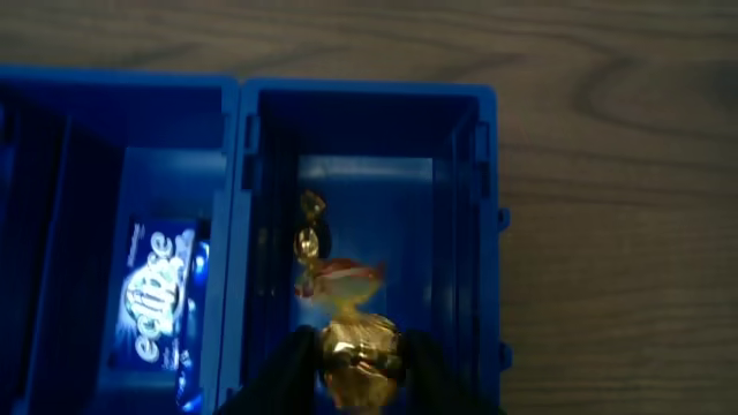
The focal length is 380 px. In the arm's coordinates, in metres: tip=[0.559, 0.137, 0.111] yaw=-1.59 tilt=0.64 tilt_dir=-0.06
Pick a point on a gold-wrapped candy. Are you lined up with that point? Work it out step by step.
Gold-wrapped candy: at (360, 345)
Where the gripper would land if lowered vertically: (368, 326)
Error right in the picture: about -0.002 m
Error up in the picture: about -0.002 m
Picture right, in the arm's axes = (cos(yaw), sin(yaw)) = (cos(-1.59), sin(-1.59)) = (-0.019, -1.000)
Picture up, in the arm's axes = (-sin(yaw), cos(yaw)) = (1.000, -0.019)
Move = error right * picture right + error up * picture up = -0.002 * (-0.019, -1.000) + (-0.002) * (1.000, -0.019) = (-0.002, 0.002) m
Target = tip + move = (0.559, 0.137) + (-0.002, 0.002) = (0.557, 0.139) m
Length of the move = sqrt((-0.002)^2 + 0.002^2) = 0.003 m
Lined up (within 0.02 m)? 0.003 < 0.02, so yes
